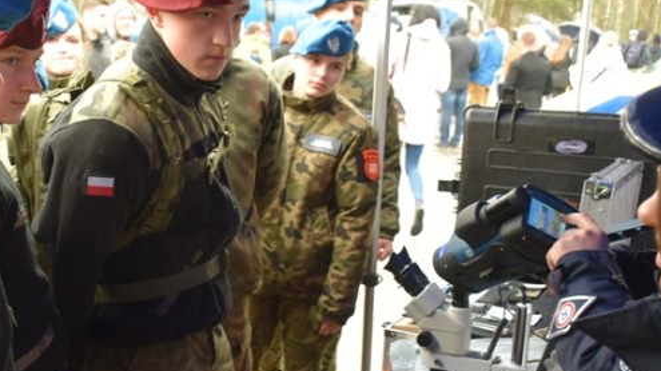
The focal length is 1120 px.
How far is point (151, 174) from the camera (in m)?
1.933
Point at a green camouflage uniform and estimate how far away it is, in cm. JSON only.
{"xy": [146, 291], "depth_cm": 199.5}
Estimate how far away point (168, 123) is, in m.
1.968
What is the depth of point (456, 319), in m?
2.057
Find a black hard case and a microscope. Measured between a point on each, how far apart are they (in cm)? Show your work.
Black hard case: at (541, 152), depth ~ 248.6 cm
Microscope: at (460, 318), depth ~ 205.4 cm
Offset across the image ~ 44.2 cm
Depth offset = 248.6 - 205.4 = 43.2 cm
Distance = sqrt(offset across the image**2 + depth offset**2) = sqrt(44.2**2 + 43.2**2) = 61.8 cm
